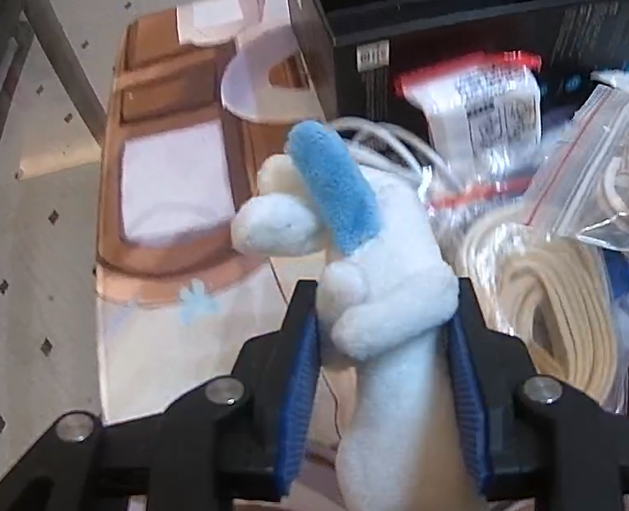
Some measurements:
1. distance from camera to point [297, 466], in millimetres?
Its depth is about 84 mm.
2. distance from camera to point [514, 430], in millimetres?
Its depth is about 76 mm.
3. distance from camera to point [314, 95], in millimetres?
Its depth is about 259 mm.
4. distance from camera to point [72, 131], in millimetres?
Its depth is about 881 mm.
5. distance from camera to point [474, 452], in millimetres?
Its depth is about 78 mm.
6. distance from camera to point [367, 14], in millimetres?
Its depth is about 279 mm.
